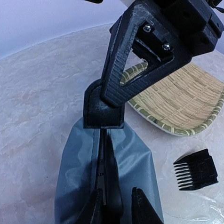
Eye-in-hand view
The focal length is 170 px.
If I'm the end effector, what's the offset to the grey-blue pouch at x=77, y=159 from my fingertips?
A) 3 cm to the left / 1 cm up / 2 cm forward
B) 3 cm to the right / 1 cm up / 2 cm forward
A
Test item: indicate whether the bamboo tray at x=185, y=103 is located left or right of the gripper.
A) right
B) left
A
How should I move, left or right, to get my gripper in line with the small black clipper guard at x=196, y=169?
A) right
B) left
A
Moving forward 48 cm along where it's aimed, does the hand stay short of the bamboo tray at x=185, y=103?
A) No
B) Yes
A
